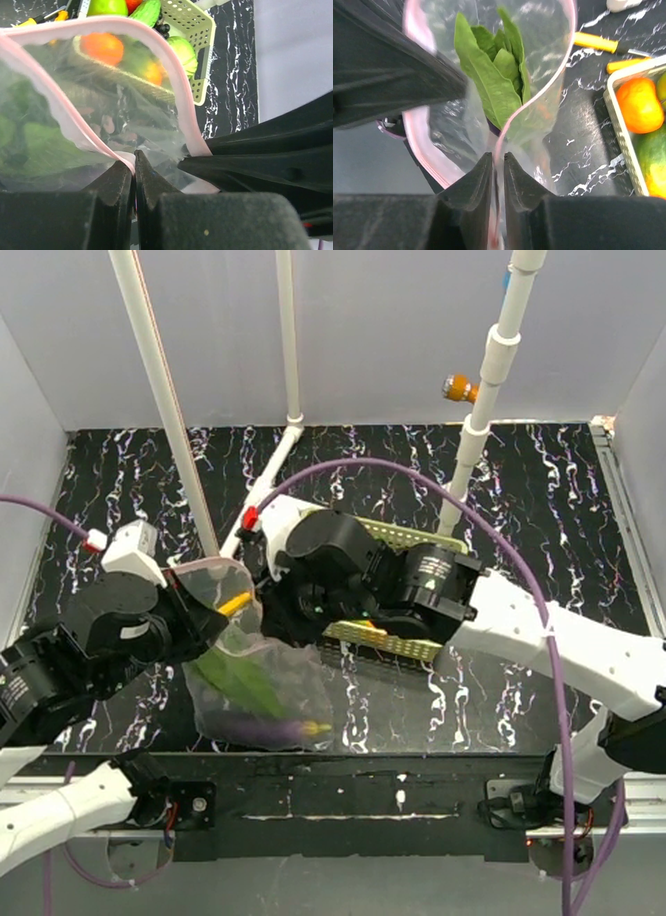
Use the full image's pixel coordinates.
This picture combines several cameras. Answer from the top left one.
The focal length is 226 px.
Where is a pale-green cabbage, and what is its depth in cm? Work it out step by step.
Pixel: (184, 51)
Edges: (175, 36), (195, 71)
Span in the image = √((195 − 175)² + (71 − 36)²) = 40 px
True span ≈ 8.2 cm
Distance = focal length × true span ÷ span in the image = 226 × 8.2 ÷ 40 = 46.3 cm
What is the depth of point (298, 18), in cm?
69.2
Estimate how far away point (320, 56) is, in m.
0.650
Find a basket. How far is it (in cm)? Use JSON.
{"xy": [204, 31], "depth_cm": 52.2}
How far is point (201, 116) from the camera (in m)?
0.604
